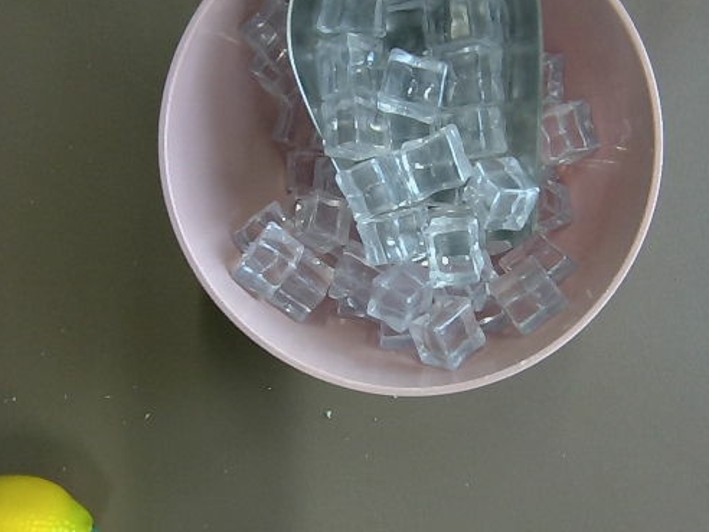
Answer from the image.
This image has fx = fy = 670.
Q1. Compare the spot at pixel <545, 421> with the spot at pixel <231, 110>: which one is closer to the camera?
A1. The spot at pixel <231, 110>

Q2. Compare the spot at pixel <311, 46> with the spot at pixel <382, 454>: which one is closer to the camera?
A2. The spot at pixel <311, 46>

Q3. What depth does the camera see the spot at pixel <336, 417> at?
A3. 36.6 cm

